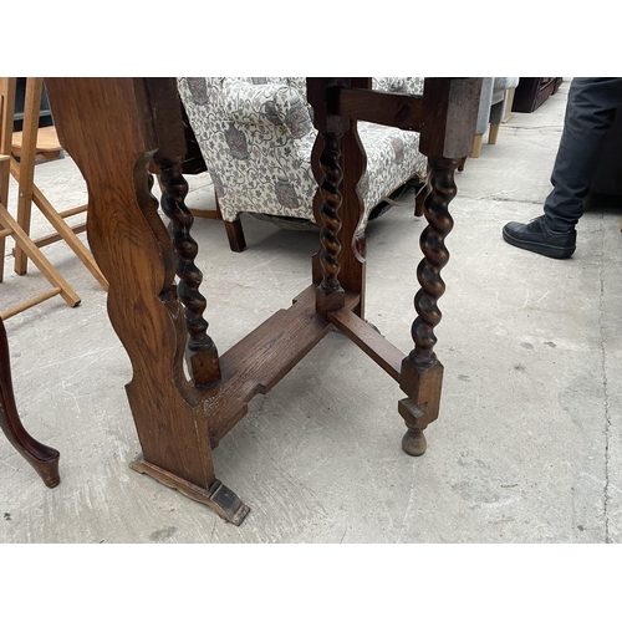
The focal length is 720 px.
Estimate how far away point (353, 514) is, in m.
1.547
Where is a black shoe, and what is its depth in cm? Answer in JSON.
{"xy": [541, 239], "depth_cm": 254.3}
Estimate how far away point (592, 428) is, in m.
1.719
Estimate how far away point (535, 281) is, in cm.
235.0
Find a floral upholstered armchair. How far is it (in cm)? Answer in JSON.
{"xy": [283, 147], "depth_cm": 225.5}
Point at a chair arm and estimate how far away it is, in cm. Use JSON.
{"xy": [265, 106], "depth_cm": 214.4}
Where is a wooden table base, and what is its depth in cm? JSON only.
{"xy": [177, 306], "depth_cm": 137.8}
